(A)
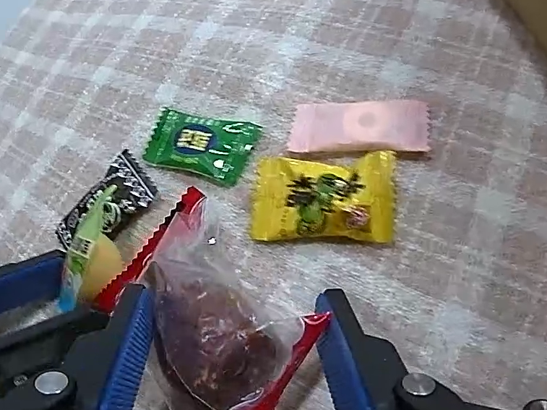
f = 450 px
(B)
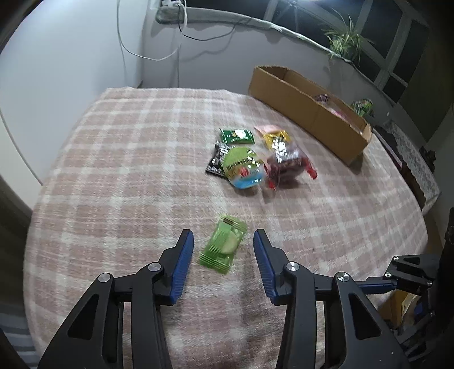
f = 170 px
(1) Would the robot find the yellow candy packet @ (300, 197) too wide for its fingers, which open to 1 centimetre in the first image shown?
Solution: yes
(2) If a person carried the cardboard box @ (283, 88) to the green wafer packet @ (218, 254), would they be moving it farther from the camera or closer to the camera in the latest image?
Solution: closer
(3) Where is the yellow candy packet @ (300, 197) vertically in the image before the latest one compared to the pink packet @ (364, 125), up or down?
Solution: down
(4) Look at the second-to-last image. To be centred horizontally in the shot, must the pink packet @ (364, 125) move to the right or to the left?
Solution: left
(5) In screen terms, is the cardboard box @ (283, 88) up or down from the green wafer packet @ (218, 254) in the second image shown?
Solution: up
